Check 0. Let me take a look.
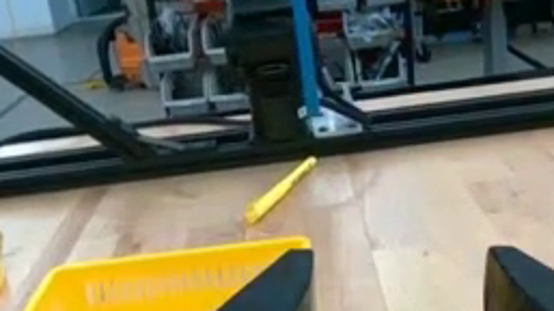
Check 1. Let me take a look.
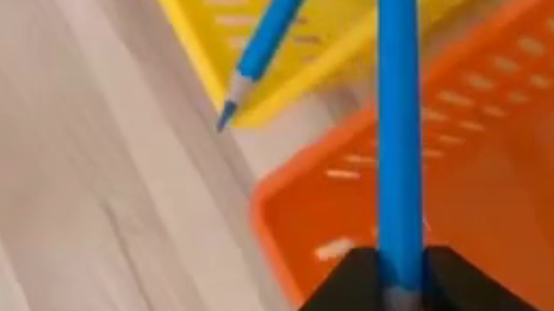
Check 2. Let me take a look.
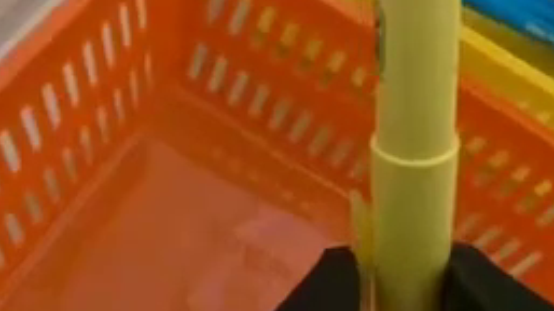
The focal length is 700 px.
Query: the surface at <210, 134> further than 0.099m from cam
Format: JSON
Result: {"value": true}
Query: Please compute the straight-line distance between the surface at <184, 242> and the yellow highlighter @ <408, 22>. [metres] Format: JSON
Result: {"value_m": 0.121}
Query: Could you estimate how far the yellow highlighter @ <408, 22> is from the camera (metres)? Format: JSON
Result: {"value_m": 0.083}
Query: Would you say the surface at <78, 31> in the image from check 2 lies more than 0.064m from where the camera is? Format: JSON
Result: {"value": true}
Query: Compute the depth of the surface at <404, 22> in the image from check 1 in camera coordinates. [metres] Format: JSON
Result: {"value_m": 0.101}
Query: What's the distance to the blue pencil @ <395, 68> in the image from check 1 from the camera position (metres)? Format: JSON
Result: {"value_m": 0.101}
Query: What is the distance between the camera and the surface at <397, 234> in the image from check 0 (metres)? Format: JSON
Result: {"value_m": 0.518}
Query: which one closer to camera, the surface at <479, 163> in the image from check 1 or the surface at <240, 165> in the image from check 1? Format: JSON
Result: {"value": "surface at <479, 163> in the image from check 1"}
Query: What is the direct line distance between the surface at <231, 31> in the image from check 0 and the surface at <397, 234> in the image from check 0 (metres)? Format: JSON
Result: {"value_m": 0.259}
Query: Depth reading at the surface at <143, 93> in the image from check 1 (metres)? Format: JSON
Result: {"value_m": 0.267}
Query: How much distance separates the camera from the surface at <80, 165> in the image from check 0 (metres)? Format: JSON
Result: {"value_m": 0.714}
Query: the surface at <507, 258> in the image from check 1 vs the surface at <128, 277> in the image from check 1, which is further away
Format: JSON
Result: {"value": "surface at <128, 277> in the image from check 1"}
